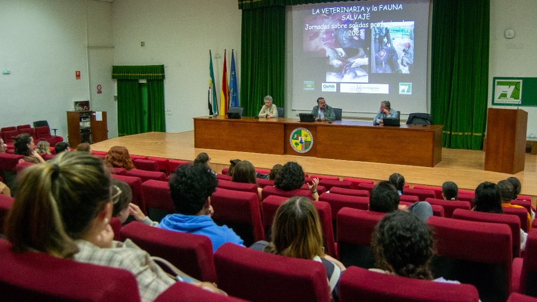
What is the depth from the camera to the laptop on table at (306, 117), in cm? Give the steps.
Opposite edges: (299, 117), (315, 117)
Real size across the line of sight ≈ 27.4 cm
Apparent size = 315 - 299 = 16 px
Focal length ≈ 470 px
Depth = focal length * real size / apparent size = 470 * 27.4 / 16 = 804.9 cm
